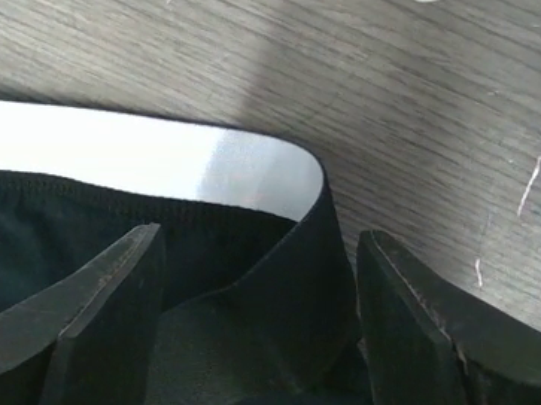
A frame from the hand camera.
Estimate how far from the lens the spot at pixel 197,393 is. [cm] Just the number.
15.6

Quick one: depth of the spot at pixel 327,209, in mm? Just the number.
147

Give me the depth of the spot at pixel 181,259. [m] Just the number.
0.182

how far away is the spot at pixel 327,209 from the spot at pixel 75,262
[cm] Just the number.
8.4

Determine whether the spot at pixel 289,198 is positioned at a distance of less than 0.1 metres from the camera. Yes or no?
no

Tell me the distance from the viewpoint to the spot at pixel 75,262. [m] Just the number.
0.190

